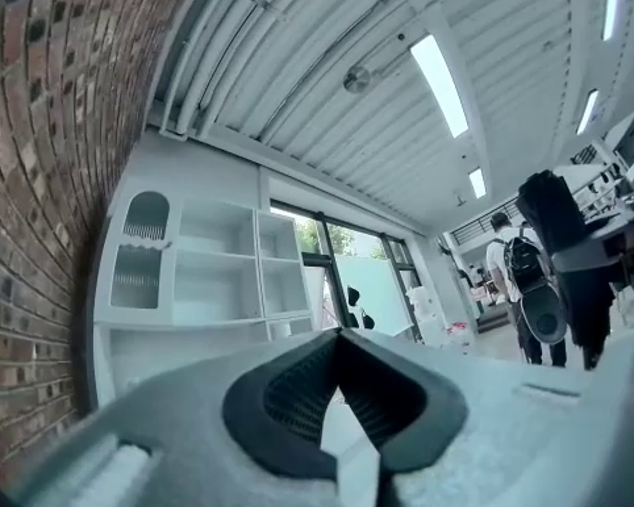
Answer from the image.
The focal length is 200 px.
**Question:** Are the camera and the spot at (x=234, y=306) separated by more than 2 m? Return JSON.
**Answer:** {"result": false}

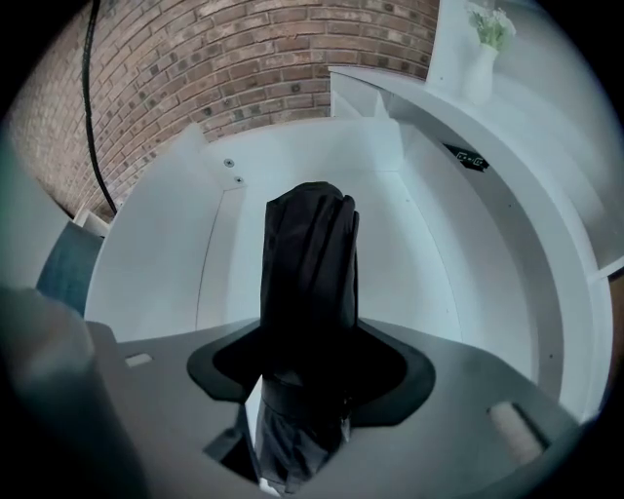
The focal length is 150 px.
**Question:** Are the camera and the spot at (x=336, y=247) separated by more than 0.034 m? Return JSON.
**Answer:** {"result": true}

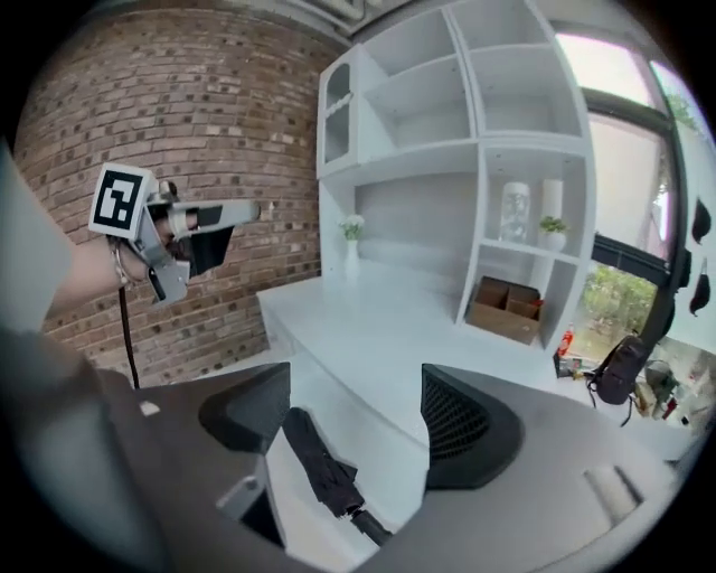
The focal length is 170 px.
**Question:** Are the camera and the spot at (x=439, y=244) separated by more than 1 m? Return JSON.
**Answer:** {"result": false}

